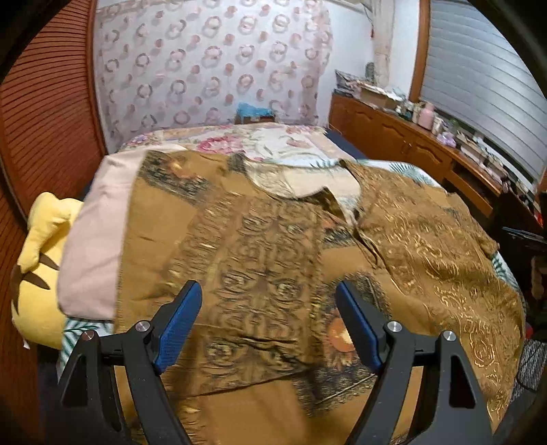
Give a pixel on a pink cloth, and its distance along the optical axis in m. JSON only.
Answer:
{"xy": [96, 246], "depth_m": 0.152}

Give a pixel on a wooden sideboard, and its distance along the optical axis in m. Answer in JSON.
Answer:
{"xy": [427, 151], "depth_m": 1.046}

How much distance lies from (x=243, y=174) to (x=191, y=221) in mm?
115

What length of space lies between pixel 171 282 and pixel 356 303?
13.2 cm

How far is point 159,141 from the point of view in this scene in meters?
0.984

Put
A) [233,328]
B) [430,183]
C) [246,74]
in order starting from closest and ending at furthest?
[233,328] < [430,183] < [246,74]

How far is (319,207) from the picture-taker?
9.52 inches

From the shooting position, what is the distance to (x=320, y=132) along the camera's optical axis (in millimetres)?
1279

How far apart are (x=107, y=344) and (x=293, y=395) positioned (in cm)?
11.6

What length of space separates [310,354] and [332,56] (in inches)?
94.92

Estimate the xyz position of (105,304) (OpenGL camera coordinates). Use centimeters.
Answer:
(-13.4, -6.0, -13.1)

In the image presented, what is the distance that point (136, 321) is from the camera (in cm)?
12.3

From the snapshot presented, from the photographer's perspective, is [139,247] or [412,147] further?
[412,147]

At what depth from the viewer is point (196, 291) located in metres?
0.102

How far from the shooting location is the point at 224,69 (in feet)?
4.682

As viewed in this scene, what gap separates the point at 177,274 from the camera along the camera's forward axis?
0.158m

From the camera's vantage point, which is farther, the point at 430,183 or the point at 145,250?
the point at 430,183

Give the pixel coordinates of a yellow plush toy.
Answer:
(38, 264)

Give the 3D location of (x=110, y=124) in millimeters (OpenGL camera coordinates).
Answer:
(-1468, 1001, -1392)

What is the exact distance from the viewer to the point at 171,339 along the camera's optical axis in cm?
6.9
